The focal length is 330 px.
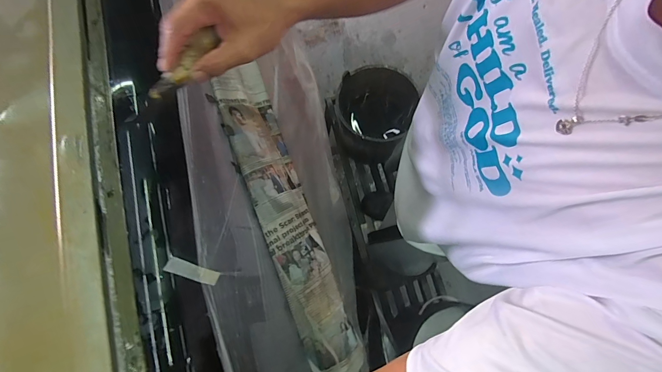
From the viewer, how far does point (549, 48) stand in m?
0.203

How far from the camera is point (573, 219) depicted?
0.207 metres

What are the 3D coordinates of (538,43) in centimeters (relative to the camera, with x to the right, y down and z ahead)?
(13.2, -9.1, 20.9)

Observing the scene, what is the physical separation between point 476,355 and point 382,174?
110.9 centimetres

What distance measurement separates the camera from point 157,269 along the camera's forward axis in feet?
1.271

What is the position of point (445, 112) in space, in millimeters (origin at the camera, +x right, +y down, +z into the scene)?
(132, -85, 377)

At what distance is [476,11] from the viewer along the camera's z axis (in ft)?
0.918

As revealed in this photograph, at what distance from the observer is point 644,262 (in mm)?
167

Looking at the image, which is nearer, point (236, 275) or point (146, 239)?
point (146, 239)

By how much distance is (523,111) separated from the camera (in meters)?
0.232

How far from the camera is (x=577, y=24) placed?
188 millimetres

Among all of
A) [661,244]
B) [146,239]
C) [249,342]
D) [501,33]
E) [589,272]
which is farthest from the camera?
[249,342]

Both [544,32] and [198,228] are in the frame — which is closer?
[544,32]

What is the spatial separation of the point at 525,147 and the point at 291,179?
0.472 metres

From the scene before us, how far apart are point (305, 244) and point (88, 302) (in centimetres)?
29.6

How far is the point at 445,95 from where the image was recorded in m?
0.374

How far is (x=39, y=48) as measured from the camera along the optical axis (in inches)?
18.71

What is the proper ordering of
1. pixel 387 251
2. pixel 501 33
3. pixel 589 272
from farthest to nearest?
pixel 387 251 → pixel 501 33 → pixel 589 272

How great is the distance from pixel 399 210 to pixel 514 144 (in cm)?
42.3

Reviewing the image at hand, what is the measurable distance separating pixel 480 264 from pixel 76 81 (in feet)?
1.858

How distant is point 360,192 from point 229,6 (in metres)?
1.060

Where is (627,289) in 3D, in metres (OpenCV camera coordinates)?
(0.156, 0.055, 0.172)

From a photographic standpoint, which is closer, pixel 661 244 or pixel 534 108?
pixel 661 244
